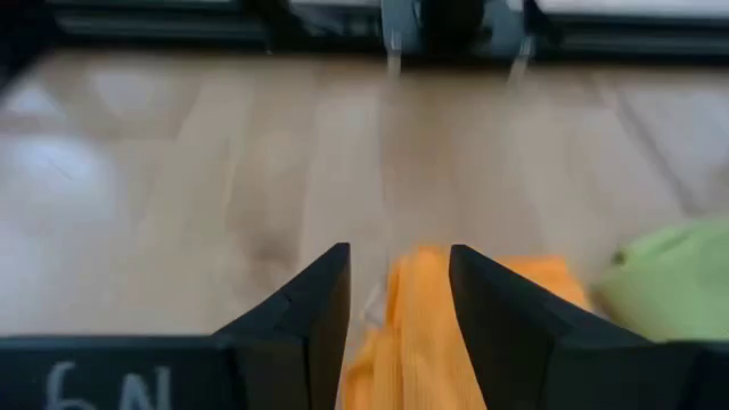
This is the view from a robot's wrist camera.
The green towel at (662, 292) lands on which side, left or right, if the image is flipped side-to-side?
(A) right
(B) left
(B) left
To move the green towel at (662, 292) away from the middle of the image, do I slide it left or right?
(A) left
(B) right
(B) right
